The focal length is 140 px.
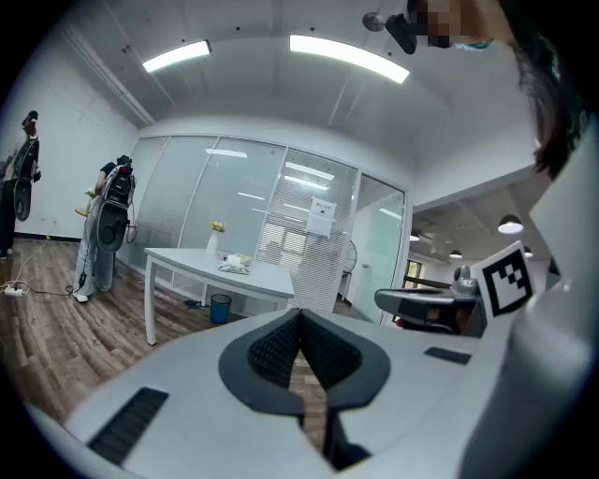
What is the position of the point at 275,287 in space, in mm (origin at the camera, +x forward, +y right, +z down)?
(786, -137, 276)

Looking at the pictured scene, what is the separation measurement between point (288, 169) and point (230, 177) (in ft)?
2.684

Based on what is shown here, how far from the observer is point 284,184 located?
5.973ft

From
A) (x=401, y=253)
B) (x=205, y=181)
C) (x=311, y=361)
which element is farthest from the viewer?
(x=401, y=253)

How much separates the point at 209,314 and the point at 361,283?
6.908 ft

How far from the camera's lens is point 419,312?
113 mm

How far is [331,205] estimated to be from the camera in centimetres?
186.9

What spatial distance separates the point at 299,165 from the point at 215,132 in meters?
1.551

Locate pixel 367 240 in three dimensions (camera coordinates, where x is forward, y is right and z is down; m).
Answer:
(1.997, 1.019, 0.014)

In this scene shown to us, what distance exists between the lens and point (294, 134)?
1.906m

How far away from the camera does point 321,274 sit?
1.800 metres

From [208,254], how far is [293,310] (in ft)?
4.535

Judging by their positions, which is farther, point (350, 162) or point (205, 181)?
point (350, 162)

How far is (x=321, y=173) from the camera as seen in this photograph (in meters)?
1.894

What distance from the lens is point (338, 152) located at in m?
1.942

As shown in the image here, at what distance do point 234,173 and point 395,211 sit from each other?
2.585m

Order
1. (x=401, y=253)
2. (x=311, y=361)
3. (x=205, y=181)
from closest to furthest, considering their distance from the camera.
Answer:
1. (x=311, y=361)
2. (x=205, y=181)
3. (x=401, y=253)

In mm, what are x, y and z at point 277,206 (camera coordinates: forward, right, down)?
(1789, -283, -438)

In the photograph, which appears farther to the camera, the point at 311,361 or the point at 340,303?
the point at 340,303

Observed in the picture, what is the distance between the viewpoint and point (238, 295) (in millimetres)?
1648

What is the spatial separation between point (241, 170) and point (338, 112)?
2.024m

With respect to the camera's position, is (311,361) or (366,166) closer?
(311,361)

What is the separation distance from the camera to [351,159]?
1955 mm
